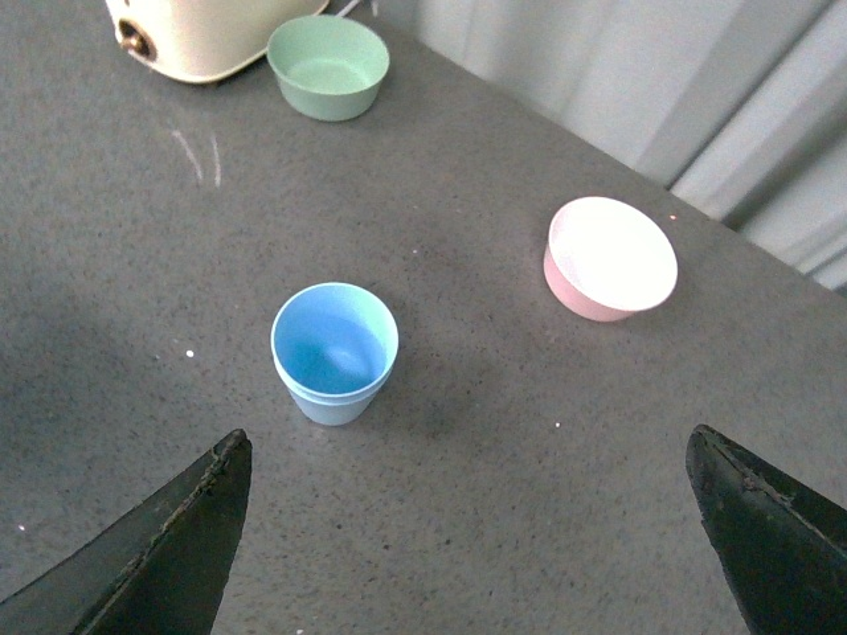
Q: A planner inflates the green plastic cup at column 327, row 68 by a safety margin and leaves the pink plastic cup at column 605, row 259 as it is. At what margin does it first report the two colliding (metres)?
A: 0.212 metres
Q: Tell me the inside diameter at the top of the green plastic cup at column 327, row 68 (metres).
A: 0.117 metres
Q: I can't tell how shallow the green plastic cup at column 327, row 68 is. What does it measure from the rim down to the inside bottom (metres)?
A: 0.036 metres
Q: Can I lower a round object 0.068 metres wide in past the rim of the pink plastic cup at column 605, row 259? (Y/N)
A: Y
